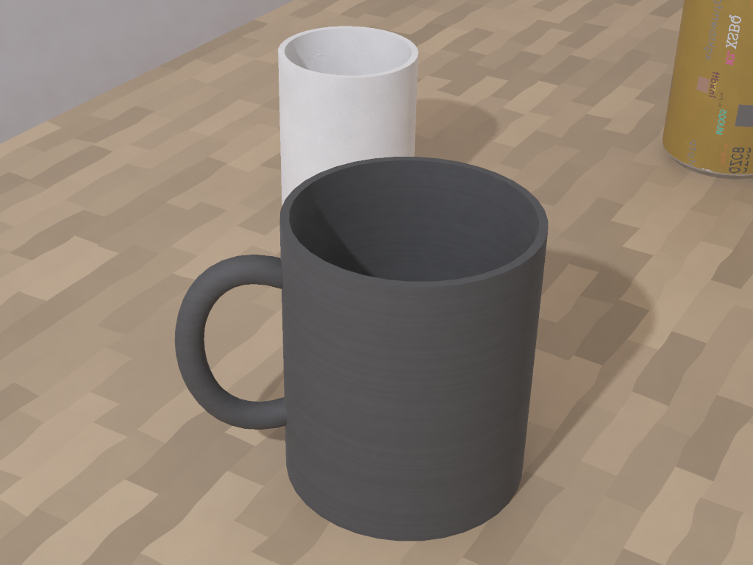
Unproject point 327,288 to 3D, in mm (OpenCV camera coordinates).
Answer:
(-15, 2, 376)

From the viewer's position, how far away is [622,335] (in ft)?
1.73

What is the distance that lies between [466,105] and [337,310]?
1.241 feet

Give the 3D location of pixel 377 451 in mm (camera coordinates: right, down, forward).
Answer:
(0, 55, 400)

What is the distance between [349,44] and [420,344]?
26.6 cm

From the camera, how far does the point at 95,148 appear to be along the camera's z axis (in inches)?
26.52

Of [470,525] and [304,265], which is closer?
[304,265]

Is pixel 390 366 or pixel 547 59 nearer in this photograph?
pixel 390 366

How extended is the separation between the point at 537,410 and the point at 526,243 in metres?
0.09

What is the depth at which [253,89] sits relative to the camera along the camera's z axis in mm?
747

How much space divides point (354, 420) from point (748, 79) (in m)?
0.33

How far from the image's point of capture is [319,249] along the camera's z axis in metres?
0.44

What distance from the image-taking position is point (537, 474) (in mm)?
450

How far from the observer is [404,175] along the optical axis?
1.443ft

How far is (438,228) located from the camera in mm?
450

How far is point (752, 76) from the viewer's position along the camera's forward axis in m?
0.62

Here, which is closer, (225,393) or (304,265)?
(304,265)
